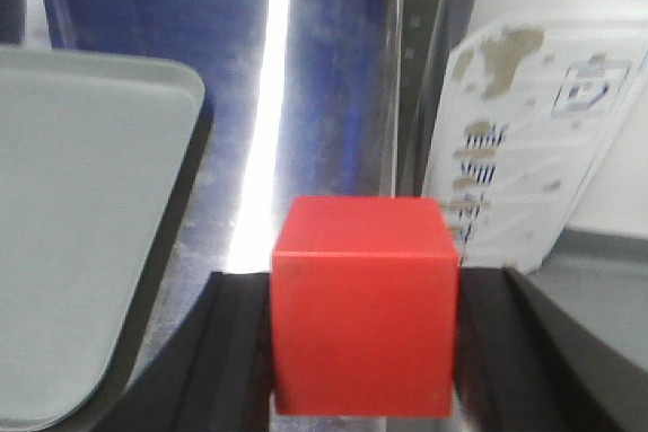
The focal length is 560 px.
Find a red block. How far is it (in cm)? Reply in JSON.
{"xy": [365, 276], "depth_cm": 9.8}
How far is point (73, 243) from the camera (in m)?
0.308
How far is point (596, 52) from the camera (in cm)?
79.0
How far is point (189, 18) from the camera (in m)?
0.451
